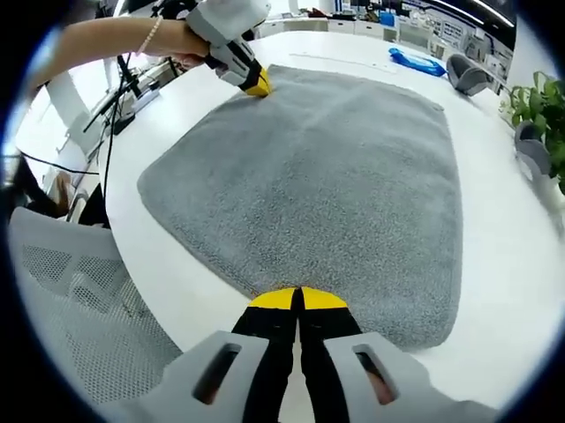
Q: So how far away from us is point (196, 95) in this picture? No need to be exact. Spell it out.
A: Three hundred twenty-six millimetres.
Q: Could you estimate how far point (154, 240) is from the camera? No need to be exact. Spell it out.
A: One hundred fifty-five millimetres.
Q: Report the depth value at point (189, 245). No need to be exact. Spell it out.
A: One hundred forty-eight millimetres.
Q: Which is the more distant of point (289, 247) and point (321, 189)?
A: Point (321, 189).
Q: how far away is point (212, 322) from the camera in this shot
No need to be exact. Spell it out.
A: One hundred fourteen millimetres.
Q: Work out how far point (165, 305) is from the camera's viewpoint. No need to be exact. Spell it out.
A: One hundred twenty-one millimetres.
